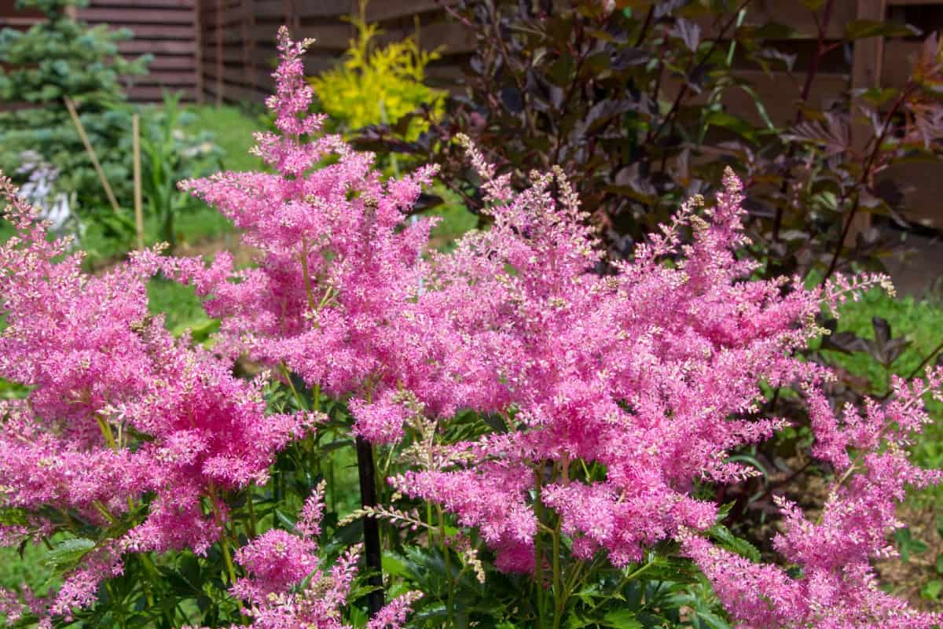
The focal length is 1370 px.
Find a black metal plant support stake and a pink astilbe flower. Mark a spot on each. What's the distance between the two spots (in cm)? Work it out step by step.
Black metal plant support stake: pixel (369, 524), depth ~ 143.4 cm
Pink astilbe flower: pixel (607, 368), depth ~ 130.7 cm
Gap in the image plane ~ 29.0 cm
Depth gap = 143.4 - 130.7 = 12.7 cm
Distance = sqrt(gap in the image plane**2 + depth gap**2) = sqrt(29.0**2 + 12.7**2) = 31.7 cm
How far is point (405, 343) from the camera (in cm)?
134.6
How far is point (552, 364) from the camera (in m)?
1.293
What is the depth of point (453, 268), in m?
1.436
